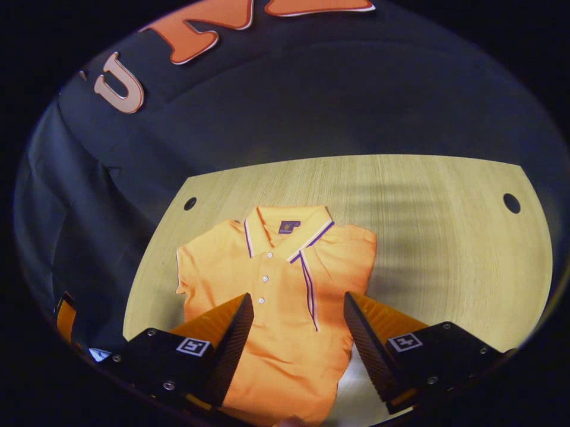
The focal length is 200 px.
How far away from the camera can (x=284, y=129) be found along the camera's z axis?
1.199 feet

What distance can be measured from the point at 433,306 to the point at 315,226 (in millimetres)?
241

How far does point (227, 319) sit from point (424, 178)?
15.52 inches

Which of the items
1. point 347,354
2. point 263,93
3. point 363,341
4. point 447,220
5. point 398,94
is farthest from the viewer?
point 263,93

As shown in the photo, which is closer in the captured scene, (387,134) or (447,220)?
(447,220)

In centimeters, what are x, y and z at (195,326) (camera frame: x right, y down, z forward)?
(-5.6, 7.8, 8.8)

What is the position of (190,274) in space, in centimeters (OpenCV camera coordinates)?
(-21.0, 15.0, 36.3)

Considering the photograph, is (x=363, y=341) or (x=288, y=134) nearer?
(x=363, y=341)

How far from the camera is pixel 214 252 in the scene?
0.366 m

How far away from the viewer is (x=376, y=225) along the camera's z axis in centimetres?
28.4

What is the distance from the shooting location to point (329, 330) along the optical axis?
0.204 meters

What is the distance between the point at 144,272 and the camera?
0.442 metres

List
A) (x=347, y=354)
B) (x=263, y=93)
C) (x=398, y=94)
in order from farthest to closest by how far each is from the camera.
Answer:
(x=263, y=93) > (x=398, y=94) > (x=347, y=354)

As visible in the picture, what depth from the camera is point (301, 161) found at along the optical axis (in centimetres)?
45.4

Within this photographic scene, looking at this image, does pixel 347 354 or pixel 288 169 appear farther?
pixel 288 169

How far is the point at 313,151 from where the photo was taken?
41.7 centimetres

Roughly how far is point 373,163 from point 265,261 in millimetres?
314

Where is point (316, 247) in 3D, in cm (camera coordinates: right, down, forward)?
(5.0, 6.0, 29.4)

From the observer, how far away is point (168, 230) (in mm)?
509

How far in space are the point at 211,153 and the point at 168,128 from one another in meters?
0.165

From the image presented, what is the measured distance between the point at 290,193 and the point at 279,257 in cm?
16.4

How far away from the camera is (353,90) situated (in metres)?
0.231

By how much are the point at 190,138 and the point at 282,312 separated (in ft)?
1.694
